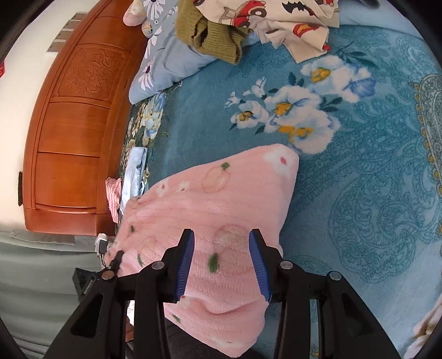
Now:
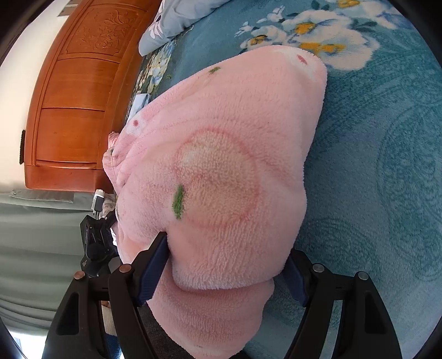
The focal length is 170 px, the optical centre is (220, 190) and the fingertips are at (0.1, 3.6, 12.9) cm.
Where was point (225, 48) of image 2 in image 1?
[217, 118]
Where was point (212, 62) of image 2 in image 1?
[207, 133]
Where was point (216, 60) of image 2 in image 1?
[210, 131]
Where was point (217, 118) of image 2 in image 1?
[237, 218]
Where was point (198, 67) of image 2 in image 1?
[194, 133]
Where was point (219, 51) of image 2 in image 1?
[212, 121]
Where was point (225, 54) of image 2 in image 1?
[218, 126]
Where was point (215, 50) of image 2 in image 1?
[208, 118]
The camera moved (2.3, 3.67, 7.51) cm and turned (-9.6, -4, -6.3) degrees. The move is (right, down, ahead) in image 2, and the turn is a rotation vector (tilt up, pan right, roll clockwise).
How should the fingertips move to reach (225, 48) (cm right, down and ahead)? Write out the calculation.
In image 1: (217, 118)
Lens distortion: too large to triangulate
Depth by eye ≈ 18.3 cm
Right of the camera ≈ 0.8 cm
Down from the camera ≈ -20.7 cm
Offset = (right, down, depth) − fingertips = (0.8, -20.7, 18.3) − (0.1, 3.6, 12.9) = (0.7, -24.3, 5.4) cm
Would the fingertips close on that exact spot? no
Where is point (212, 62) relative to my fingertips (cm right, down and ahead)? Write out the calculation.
In image 1: (207, 133)
Lens distortion: too large to triangulate
Depth by eye ≈ 20.4 cm
Right of the camera ≈ -1.1 cm
Down from the camera ≈ -19.4 cm
Offset = (right, down, depth) − fingertips = (-1.1, -19.4, 20.4) − (0.1, 3.6, 12.9) = (-1.2, -23.0, 7.5) cm
Would the fingertips close on that exact spot? no
